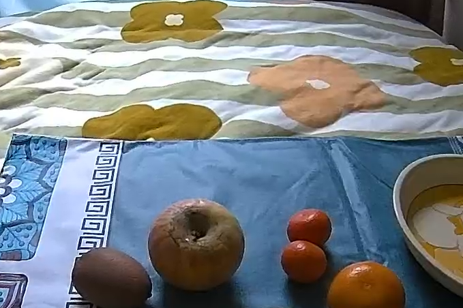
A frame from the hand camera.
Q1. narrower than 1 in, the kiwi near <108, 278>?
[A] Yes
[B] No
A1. [B]

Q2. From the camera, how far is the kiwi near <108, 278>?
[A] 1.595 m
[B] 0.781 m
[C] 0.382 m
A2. [C]

